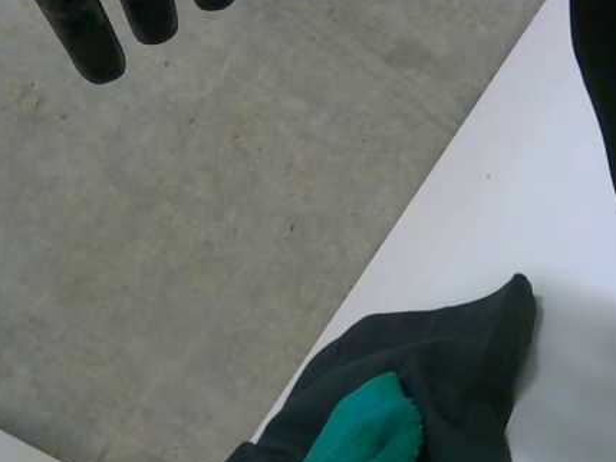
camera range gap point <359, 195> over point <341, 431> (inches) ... 14.3
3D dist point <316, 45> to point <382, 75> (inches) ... 3.3
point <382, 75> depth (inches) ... 25.3
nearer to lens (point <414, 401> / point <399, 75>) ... point <414, 401>
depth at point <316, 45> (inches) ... 24.7
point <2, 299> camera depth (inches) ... 24.3
